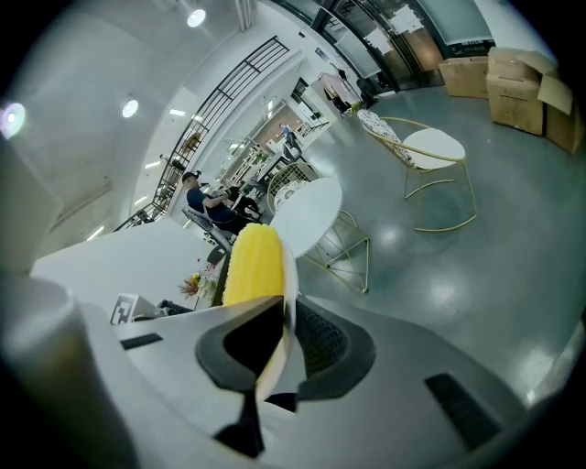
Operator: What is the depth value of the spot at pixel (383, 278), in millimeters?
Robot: 766 millimeters
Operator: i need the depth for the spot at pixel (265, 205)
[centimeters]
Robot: 361.2 centimeters
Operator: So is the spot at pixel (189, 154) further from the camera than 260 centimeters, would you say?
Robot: yes
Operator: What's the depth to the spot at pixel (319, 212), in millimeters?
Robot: 544 millimeters
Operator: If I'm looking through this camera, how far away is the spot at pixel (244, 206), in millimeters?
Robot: 3325 millimeters
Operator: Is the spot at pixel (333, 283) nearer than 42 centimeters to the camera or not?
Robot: no
